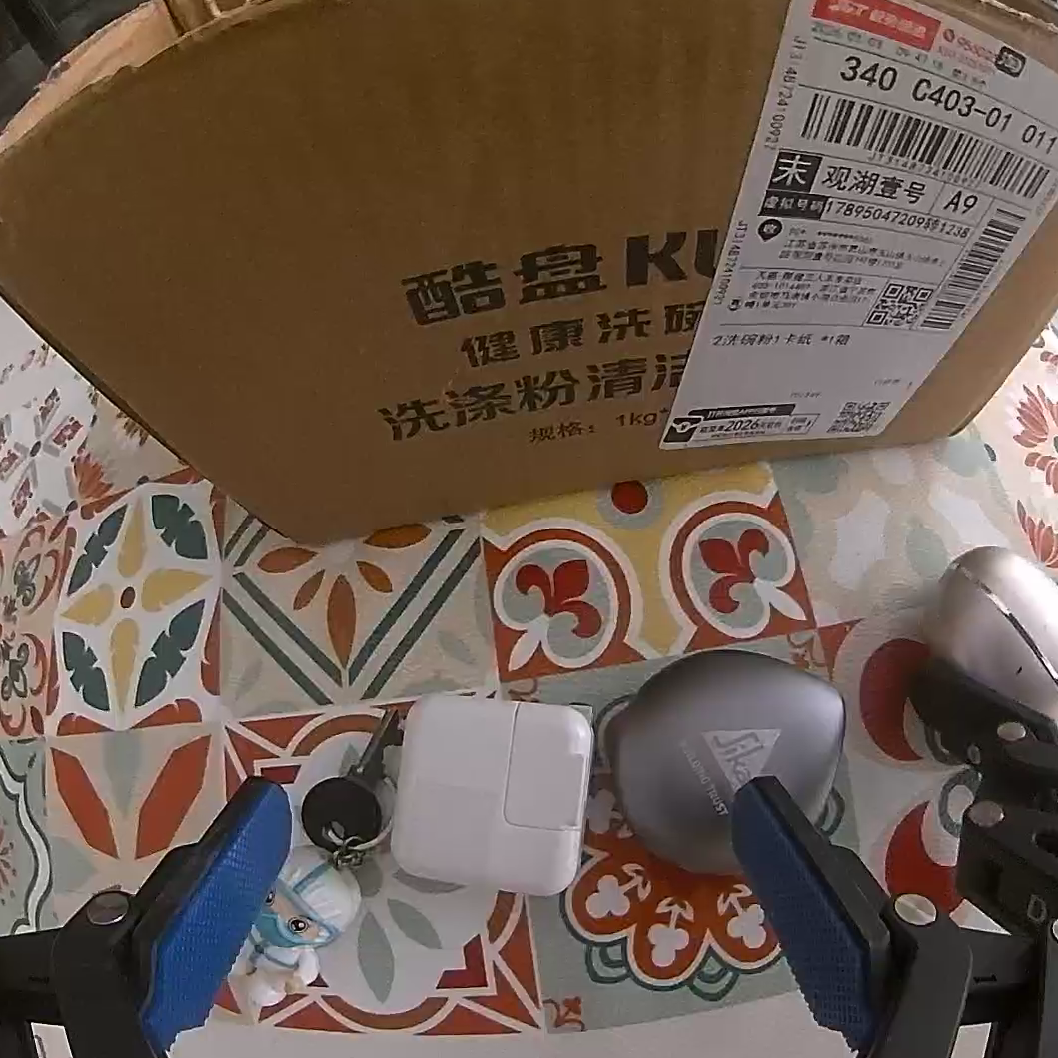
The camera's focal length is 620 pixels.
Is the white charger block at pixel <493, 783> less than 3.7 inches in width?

yes

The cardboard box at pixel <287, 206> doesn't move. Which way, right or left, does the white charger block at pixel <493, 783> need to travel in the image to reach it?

left

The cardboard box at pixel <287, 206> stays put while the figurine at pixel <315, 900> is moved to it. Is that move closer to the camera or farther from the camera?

closer

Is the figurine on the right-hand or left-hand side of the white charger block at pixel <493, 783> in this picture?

left

